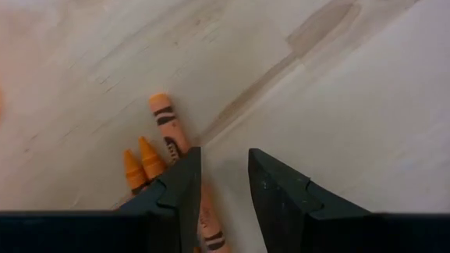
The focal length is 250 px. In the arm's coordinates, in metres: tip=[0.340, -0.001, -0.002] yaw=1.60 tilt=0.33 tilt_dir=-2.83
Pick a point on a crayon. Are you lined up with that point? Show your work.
Crayon: at (161, 105)
Spot straight below the gripper: (226, 155)
Gap right in the picture ≈ -0.029 m
Gap up in the picture ≈ 0.024 m
Picture right, in the arm's axes = (cos(yaw), sin(yaw)) = (cos(1.60), sin(1.60)) = (-0.029, 1.000)
Picture up, in the arm's axes = (-sin(yaw), cos(yaw)) = (-1.000, -0.029)
Move = gap right × picture right + gap up × picture up = -0.029 × (-0.029, 1.000) + 0.024 × (-1.000, -0.029) = (-0.023, -0.030) m
Target = tip + move = (0.340, -0.001) + (-0.023, -0.030) = (0.317, -0.031) m
Distance to move = √((-0.023)² + (-0.030)²) = 0.038 m
Lined up (within 0.02 m)? 0.038 ≥ 0.02, so no
